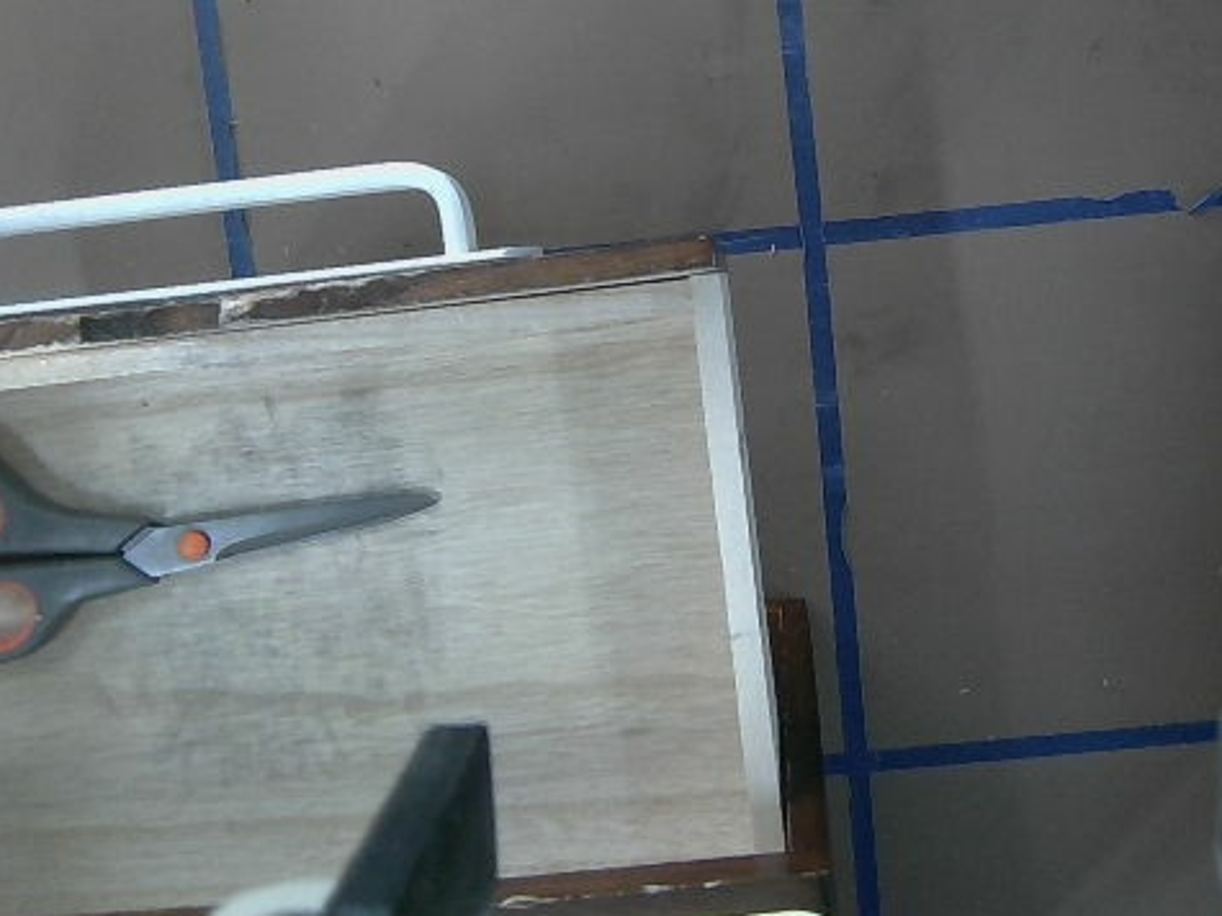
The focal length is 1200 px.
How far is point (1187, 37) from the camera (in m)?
0.489
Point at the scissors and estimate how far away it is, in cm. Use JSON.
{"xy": [19, 559], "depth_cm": 39.8}
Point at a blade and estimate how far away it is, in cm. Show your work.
Location: (178, 546)
Opposite edges: (127, 559), (402, 491)
Size in the image = sqrt((402 - 127)^2 + (559 - 491)^2) = 283 px
Real size: about 9.4 cm
Depth = focal length * real size / size in the image = 1200 * 9.4 / 283 = 39.9 cm
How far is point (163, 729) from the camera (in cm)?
40.4
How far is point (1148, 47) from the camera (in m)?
0.490
